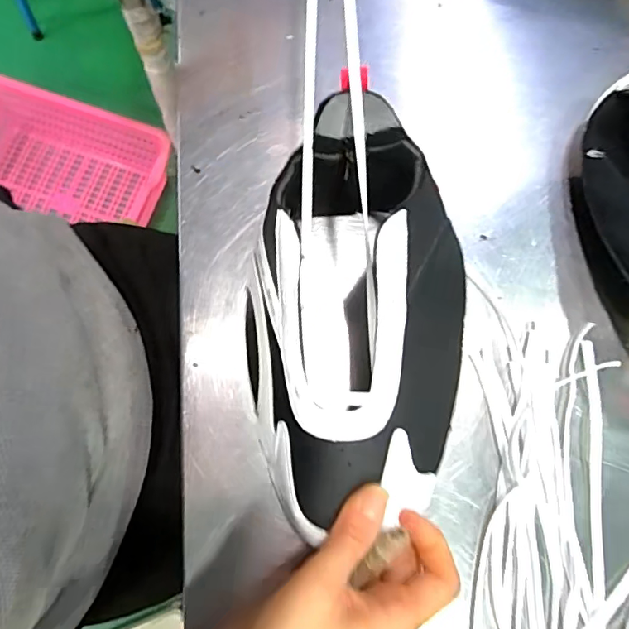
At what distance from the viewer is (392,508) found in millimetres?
274

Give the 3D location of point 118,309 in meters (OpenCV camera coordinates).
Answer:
(-0.163, -0.004, 0.403)

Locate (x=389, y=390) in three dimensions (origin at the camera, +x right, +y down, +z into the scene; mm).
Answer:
(41, 42, 274)

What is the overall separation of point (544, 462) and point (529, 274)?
130mm

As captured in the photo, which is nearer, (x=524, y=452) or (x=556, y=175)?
(x=524, y=452)

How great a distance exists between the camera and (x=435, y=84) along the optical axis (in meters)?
0.40

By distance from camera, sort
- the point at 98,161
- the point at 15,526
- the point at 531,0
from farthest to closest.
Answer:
the point at 98,161
the point at 531,0
the point at 15,526

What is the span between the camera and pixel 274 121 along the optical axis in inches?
14.97

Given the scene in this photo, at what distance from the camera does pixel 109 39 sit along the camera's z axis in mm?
1338

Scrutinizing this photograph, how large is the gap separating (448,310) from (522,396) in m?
0.07

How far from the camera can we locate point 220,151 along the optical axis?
37.4cm

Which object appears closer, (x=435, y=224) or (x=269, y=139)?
(x=435, y=224)

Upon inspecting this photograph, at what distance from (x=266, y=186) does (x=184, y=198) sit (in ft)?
0.20

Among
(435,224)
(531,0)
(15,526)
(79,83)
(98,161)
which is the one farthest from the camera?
(79,83)

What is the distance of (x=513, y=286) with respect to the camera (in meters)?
0.36

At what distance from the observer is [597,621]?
1.013 feet

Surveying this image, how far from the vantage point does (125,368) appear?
1.254ft

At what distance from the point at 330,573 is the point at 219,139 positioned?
0.996 ft

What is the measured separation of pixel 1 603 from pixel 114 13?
1.50m

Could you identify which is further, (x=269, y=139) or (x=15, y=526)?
(x=269, y=139)

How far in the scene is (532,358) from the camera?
34.3 cm

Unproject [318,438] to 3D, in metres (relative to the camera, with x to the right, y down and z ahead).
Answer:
(0.002, 0.068, 0.272)

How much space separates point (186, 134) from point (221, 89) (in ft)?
0.16
